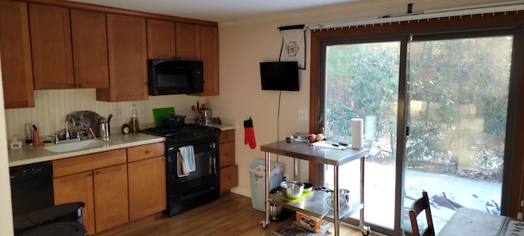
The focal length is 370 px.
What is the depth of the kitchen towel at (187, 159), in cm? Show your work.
Opposite edges: (184, 146), (186, 176)
Real size ≈ 31.1 cm
Size in pixels = √((186 − 184)² + (176 − 146)²) = 30 px
Depth = focal length × real size / size in pixels = 370 × 31.1 / 30 = 383.6 cm
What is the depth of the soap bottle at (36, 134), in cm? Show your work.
Opposite edges: (35, 124), (37, 146)
Real size ≈ 19.3 cm
Size in pixels = √((37 − 35)² + (146 − 124)²) = 22 px
Depth = focal length × real size / size in pixels = 370 × 19.3 / 22 = 324.6 cm
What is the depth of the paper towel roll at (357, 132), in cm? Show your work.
Opposite edges: (357, 118), (357, 149)
Real size ≈ 27.3 cm
Size in pixels = 149 − 118 = 31 px
Depth = focal length × real size / size in pixels = 370 × 27.3 / 31 = 325.8 cm
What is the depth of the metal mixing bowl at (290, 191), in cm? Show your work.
Opposite edges: (280, 189), (304, 189)
Real size ≈ 21.2 cm
Size in pixels = 304 − 280 = 24 px
Depth = focal length × real size / size in pixels = 370 × 21.2 / 24 = 326.8 cm
